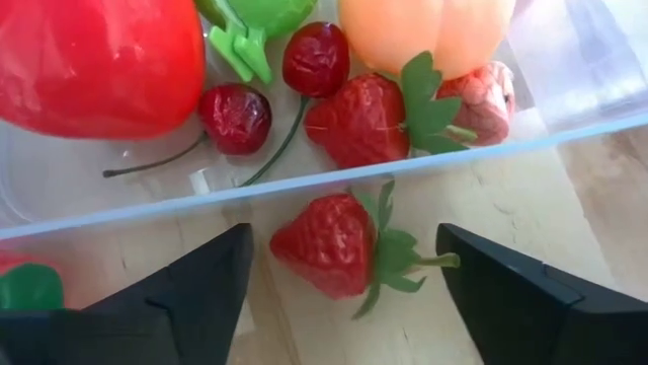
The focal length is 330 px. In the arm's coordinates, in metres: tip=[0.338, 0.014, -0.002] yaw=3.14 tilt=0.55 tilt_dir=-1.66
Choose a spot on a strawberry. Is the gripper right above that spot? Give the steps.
Strawberry: at (332, 243)
Where the gripper would land: (354, 237)
Error right in the picture ≈ -0.008 m
Error up in the picture ≈ -0.002 m
Picture right, in the arm's axes = (cos(yaw), sin(yaw)) = (cos(3.14), sin(3.14)) = (-1.000, 0.002)
Picture up, in the arm's axes = (-sin(yaw), cos(yaw)) = (-0.002, -1.000)
Move = error right × picture right + error up × picture up = -0.008 × (-1.000, 0.002) + (-0.002) × (-0.002, -1.000) = (0.008, 0.002) m
Goal = tip + move = (0.338, 0.014) + (0.008, 0.002) = (0.346, 0.016) m
Length of the move = √(0.008² + 0.002²) = 0.008 m
Lined up (within 0.02 m)? 0.008 < 0.02, so yes
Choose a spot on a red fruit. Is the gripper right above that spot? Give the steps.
Red fruit: at (96, 66)
Where the gripper would land: (354, 237)
Error right in the picture ≈ -0.062 m
Error up in the picture ≈ 0.037 m
Picture right, in the arm's axes = (cos(yaw), sin(yaw)) = (cos(3.14), sin(3.14)) = (-1.000, 0.002)
Picture up, in the arm's axes = (-sin(yaw), cos(yaw)) = (-0.002, -1.000)
Move = error right × picture right + error up × picture up = -0.062 × (-1.000, 0.002) + 0.037 × (-0.002, -1.000) = (0.062, -0.037) m
Goal = tip + move = (0.338, 0.014) + (0.062, -0.037) = (0.400, -0.023) m
Length of the move = √(0.062² + (-0.037)²) = 0.072 m
Lined up (within 0.02 m)? 0.072 ≥ 0.02, so no
